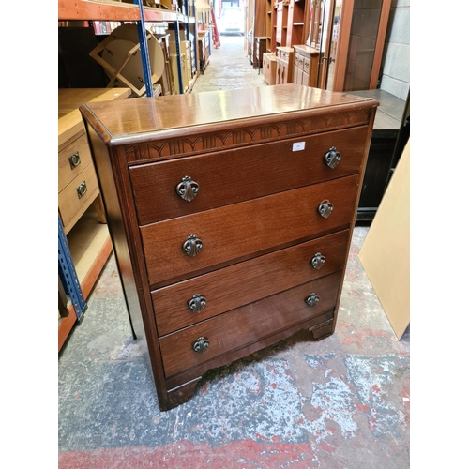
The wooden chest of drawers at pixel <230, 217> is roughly 70.1 cm across.
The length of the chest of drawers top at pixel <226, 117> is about 71.0 cm.
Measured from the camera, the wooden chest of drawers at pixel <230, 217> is 112.0 cm away.
